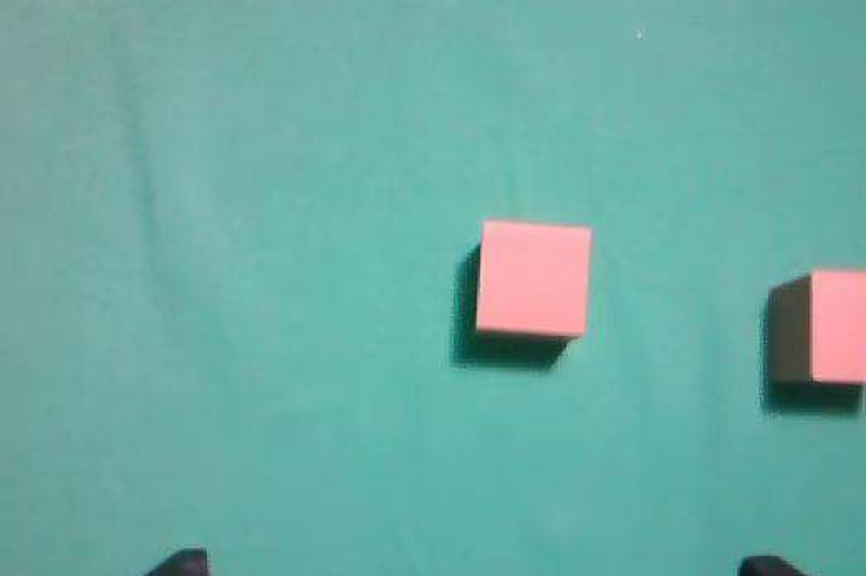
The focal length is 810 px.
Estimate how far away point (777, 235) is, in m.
0.260
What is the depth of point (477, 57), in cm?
26.5
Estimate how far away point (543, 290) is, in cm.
22.7
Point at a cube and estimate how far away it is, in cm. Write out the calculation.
Pixel: (534, 264)
Endpoints: (530, 335), (538, 224)
Span in pixels = √((538 - 530)² + (335 - 224)²) = 111 px
Actual span ≈ 3.1 cm
Depth = focal length · actual span / span in pixels = 810 · 3.1 / 111 = 22.6 cm
